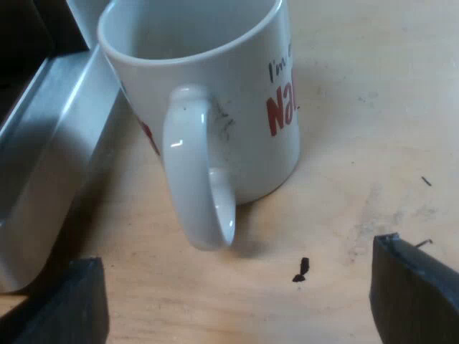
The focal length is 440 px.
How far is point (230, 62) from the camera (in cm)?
16.9
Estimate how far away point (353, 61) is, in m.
0.294
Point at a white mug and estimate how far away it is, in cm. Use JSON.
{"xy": [203, 67], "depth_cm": 16.7}
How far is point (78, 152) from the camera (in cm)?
23.6
